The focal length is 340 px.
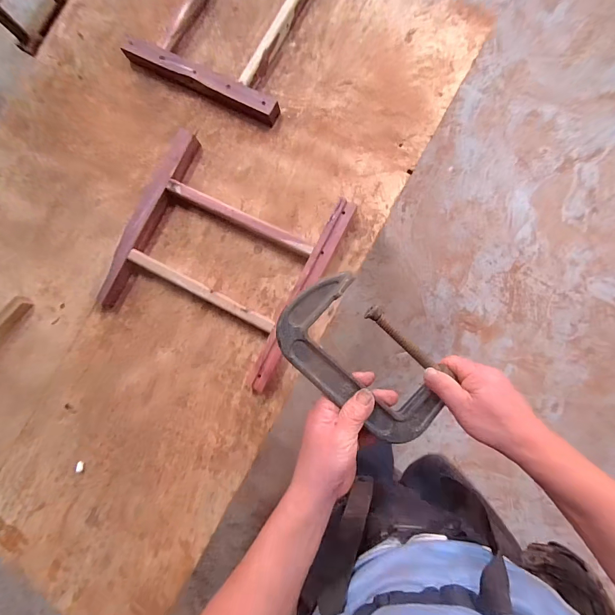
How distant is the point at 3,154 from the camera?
649mm

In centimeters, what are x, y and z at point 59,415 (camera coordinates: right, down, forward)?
(-43.2, 18.8, 58.5)

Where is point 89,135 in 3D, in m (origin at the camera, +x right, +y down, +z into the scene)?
(-0.418, -0.330, 0.646)

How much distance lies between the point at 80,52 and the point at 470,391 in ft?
2.945

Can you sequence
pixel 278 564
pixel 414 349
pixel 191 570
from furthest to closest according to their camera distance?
1. pixel 191 570
2. pixel 414 349
3. pixel 278 564

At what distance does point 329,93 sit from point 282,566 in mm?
682

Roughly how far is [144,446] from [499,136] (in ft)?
4.885

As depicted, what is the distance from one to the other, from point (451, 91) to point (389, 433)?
1.808 ft

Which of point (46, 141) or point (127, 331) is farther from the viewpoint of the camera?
point (46, 141)

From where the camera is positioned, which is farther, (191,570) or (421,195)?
(421,195)

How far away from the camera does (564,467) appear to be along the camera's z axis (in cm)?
30.4

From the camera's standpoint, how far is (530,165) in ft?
4.040

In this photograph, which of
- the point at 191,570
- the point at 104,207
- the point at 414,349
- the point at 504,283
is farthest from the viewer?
the point at 504,283

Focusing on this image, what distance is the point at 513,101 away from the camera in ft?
4.114

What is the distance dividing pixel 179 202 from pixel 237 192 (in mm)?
104

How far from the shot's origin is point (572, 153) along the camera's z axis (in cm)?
120.6

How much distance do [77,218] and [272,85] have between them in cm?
42.5

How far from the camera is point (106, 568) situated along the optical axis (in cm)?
53.0

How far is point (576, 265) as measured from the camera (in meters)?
1.182

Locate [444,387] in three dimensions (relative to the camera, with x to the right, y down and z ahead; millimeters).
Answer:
(146, 85, 357)

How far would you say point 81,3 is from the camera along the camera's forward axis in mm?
655

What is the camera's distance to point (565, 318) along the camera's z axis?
1169mm

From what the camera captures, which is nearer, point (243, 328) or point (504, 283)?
point (243, 328)
